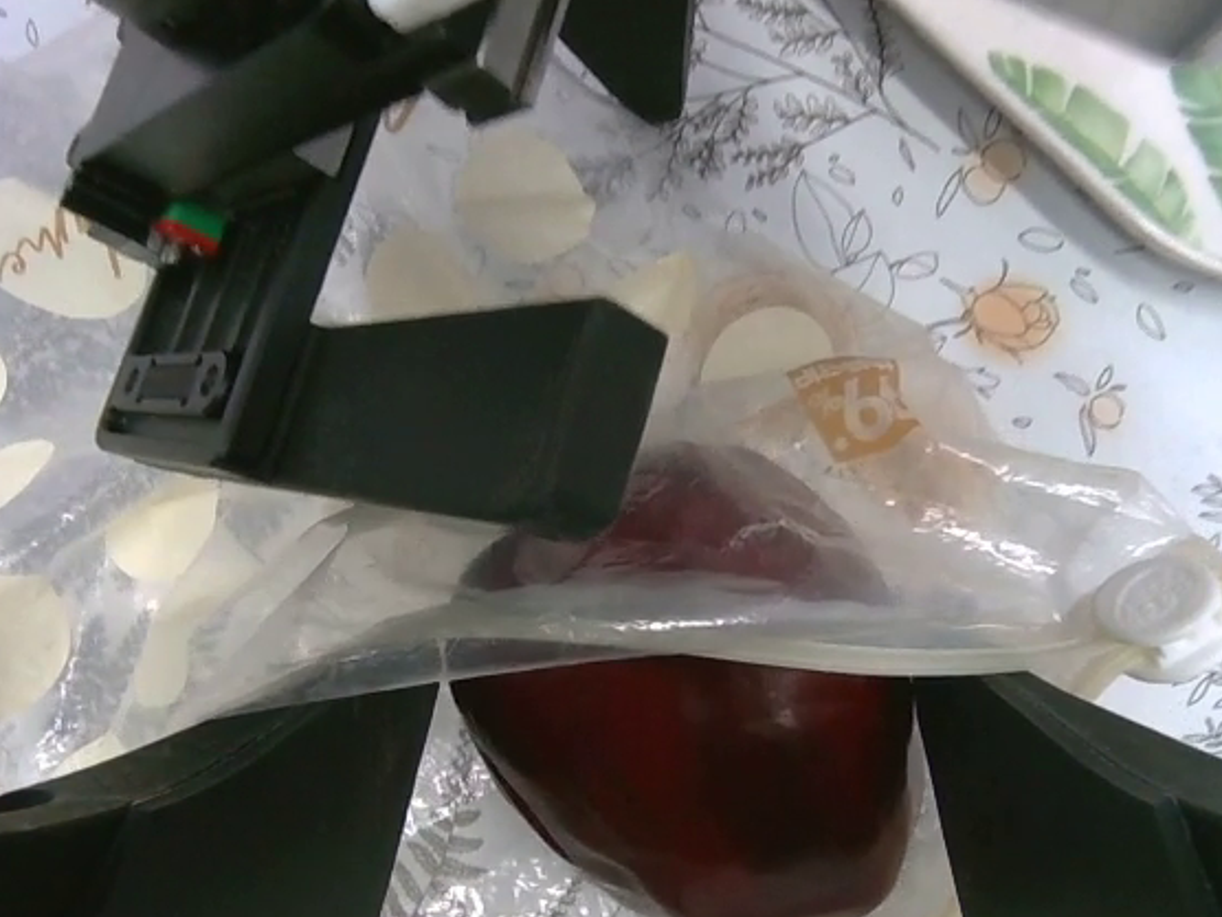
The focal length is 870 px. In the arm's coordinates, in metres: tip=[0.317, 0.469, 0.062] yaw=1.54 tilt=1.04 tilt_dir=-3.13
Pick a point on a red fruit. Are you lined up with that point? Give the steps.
Red fruit: at (735, 797)
Where the gripper would land if it went straight down: (671, 643)
Gap right in the picture ≈ 0.011 m
Gap up in the picture ≈ -0.023 m
Picture right, in the arm's axes = (cos(yaw), sin(yaw)) = (cos(1.54), sin(1.54)) = (0.031, 1.000)
Picture up, in the arm's axes = (-sin(yaw), cos(yaw)) = (-1.000, 0.031)
Move = gap right × picture right + gap up × picture up = 0.011 × (0.031, 1.000) + (-0.023) × (-1.000, 0.031) = (0.023, 0.010) m
Target = tip + move = (0.317, 0.469) + (0.023, 0.010) = (0.340, 0.479) m
Distance to move = √(0.023² + 0.010²) = 0.025 m
Lined up (within 0.02 m)? 0.025 ≥ 0.02, so no
